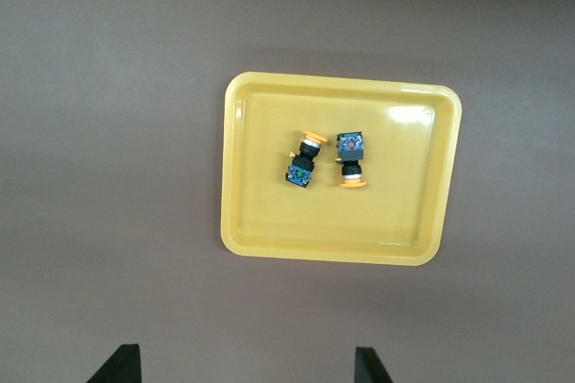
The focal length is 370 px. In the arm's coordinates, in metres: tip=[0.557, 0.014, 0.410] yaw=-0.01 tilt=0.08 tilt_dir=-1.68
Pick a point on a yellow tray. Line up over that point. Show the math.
Yellow tray: at (264, 203)
Spot straight below the gripper: (267, 208)
Offset right in the image ~ -0.004 m
Offset up in the image ~ 0.009 m
Image right, in the arm's axes = (cos(yaw), sin(yaw)) = (cos(-0.01), sin(-0.01)) = (1.000, -0.010)
Image up, in the arm's axes = (-sin(yaw), cos(yaw)) = (0.010, 1.000)
Move = offset right * image right + offset up * image up = -0.004 * (1.000, -0.010) + 0.009 * (0.010, 1.000) = (-0.004, 0.009) m
Goal = tip + move = (0.557, 0.014) + (-0.004, 0.009) = (0.553, 0.023) m
Distance to move = sqrt((-0.004)**2 + 0.009**2) = 0.010 m
Lined up before the move (within 0.02 m)? 0.010 < 0.02, so yes
